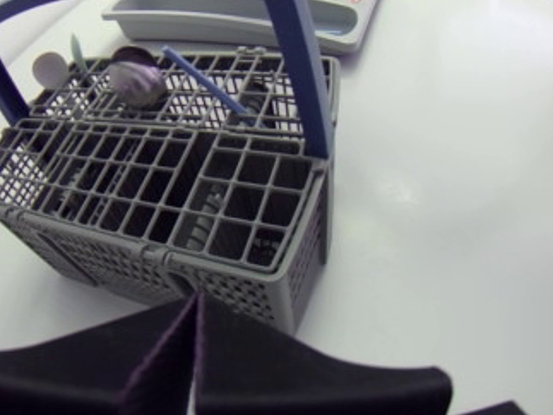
Operator: The spot at (348, 275) further away than the spot at (254, 240)? Write 1 for yes and 0 for no.
Robot: 1
Operator: What depth would a depth sensor at the camera report for the spot at (238, 189), in centimeters?
Robot: 18.1 centimetres.
Operator: Tell me which of the spot at (396, 230) and the spot at (209, 57) sits nearer to the lens.
Robot: The spot at (209, 57).
Operator: How far does the spot at (521, 222) lie from the point of view of this shot, in centimeters?
Robot: 28.1 centimetres.
Operator: From where this photo was taken, how far away is the spot at (146, 136), in centimeters?
Robot: 20.1 centimetres.
